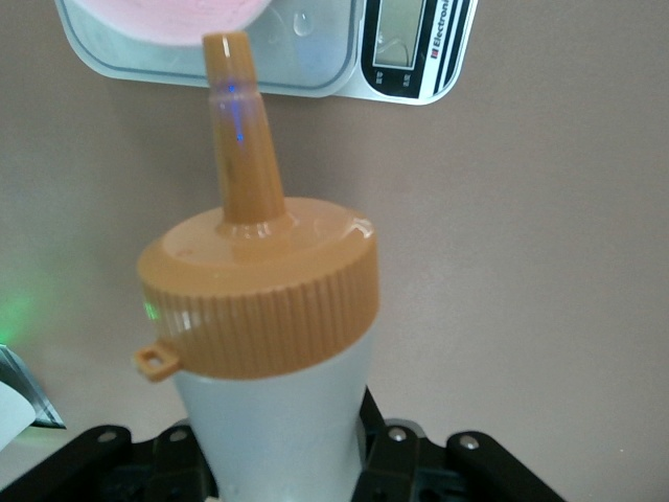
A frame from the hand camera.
Is the spot at (476,478) nearer to the camera than the orange nozzle at (243,137), or the other way round? Use a full sentence. -> Checking the orange nozzle at (243,137) against the spot at (476,478), the one with less depth is the spot at (476,478).
Distance from the spot at (581,328) to the spot at (454,177) in millimeters? Use a full sentence. -> The 3D distance between the spot at (454,177) and the spot at (581,328) comes to 187 mm.
Report the depth value at the spot at (401,139). Report lengths in millimeters. Use a full sentence. -> In this image, the depth of the spot at (401,139) is roughly 254 mm.
Where along the depth axis is the spot at (581,328), counting from the camera in millimeters? Use a full sentence. -> The z-distance from the camera to the spot at (581,328) is 338 mm.
